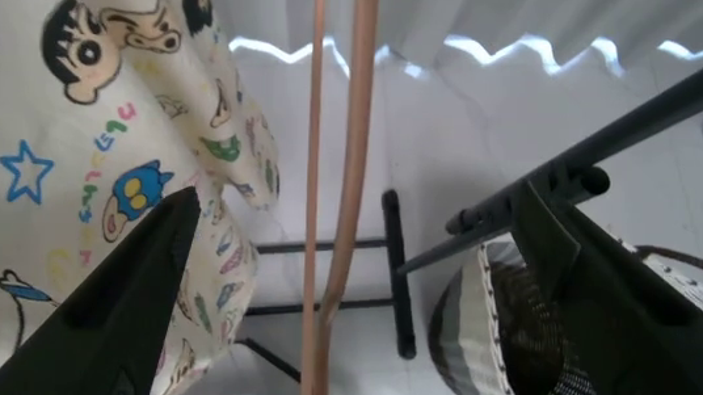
[request] Range to point (635, 221)?
[reply] 115.5 centimetres.
[request] What is the direct line distance between point (554, 9) and point (363, 311)?
[reply] 88.0 centimetres.
[request] How far is it from point (304, 68) over to point (635, 221)?
[reply] 96.4 centimetres.
[request] How much farther away does point (647, 235) sit than point (391, 335)?
[reply] 15.3 centimetres.
[request] Less than 74 centimetres from the camera: is that where point (304, 68) is? Yes or no?
[reply] No.
[request] depth from camera for point (363, 311)
[reply] 100.3 centimetres.
